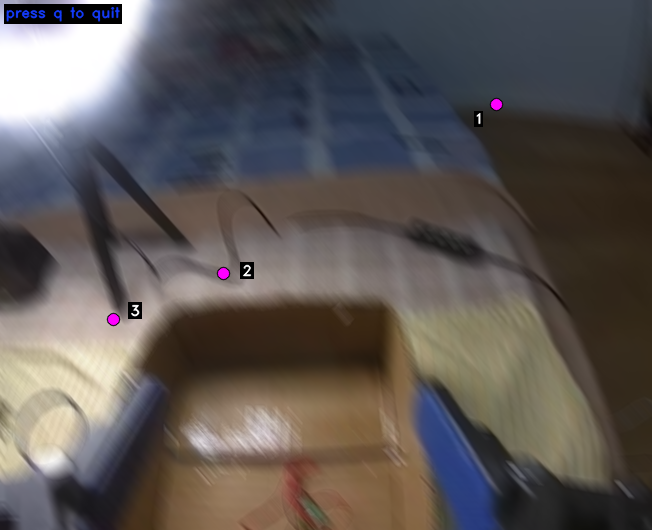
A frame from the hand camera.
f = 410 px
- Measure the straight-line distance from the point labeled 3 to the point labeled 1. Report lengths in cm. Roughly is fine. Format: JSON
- {"answer_cm": 169}
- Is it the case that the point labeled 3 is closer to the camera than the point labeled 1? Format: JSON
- {"answer": true}
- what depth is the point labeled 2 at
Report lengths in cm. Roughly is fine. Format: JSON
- {"answer_cm": 39}
